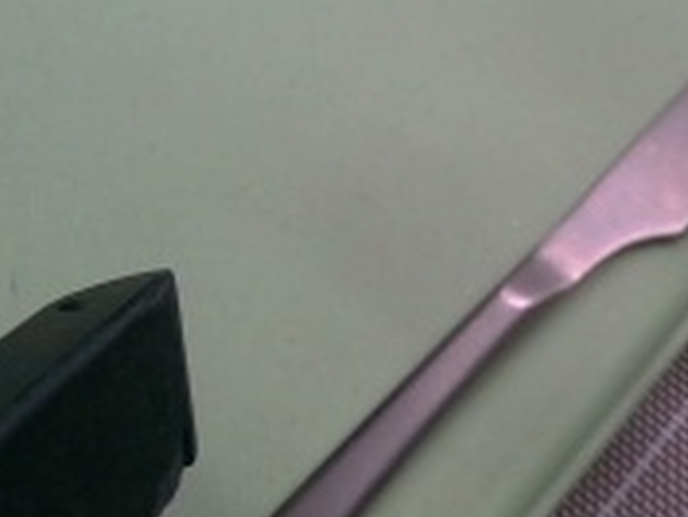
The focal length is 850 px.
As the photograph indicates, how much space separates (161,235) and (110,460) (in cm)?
12.8

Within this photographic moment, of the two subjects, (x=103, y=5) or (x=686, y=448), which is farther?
(x=103, y=5)

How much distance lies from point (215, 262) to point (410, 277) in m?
0.045

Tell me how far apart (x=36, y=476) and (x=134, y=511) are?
15 mm

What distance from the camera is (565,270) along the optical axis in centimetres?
17.3

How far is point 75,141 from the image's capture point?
0.728 feet

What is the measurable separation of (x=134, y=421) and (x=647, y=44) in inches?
5.95

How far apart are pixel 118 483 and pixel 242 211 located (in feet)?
0.405

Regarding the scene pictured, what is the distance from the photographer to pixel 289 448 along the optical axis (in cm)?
17.8

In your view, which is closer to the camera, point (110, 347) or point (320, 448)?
point (110, 347)

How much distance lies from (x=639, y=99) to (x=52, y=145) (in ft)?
0.464

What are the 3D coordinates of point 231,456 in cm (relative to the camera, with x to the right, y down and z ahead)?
(-2.2, 4.0, 18.1)

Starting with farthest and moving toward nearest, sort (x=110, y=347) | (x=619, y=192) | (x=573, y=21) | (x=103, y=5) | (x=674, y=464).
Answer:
(x=103, y=5), (x=573, y=21), (x=619, y=192), (x=674, y=464), (x=110, y=347)

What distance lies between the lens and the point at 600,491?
158mm

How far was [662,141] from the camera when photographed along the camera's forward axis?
0.177 m

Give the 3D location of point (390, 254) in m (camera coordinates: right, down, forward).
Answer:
(0.011, -0.001, 0.187)

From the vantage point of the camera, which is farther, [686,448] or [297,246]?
[297,246]

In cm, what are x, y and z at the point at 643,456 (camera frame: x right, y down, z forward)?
(5.8, 3.9, 15.8)

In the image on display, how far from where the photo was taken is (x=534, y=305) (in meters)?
0.173

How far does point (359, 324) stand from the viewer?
0.184 metres

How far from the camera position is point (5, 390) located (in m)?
0.073

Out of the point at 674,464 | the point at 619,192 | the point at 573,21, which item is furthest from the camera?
the point at 573,21

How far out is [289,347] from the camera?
0.186 metres
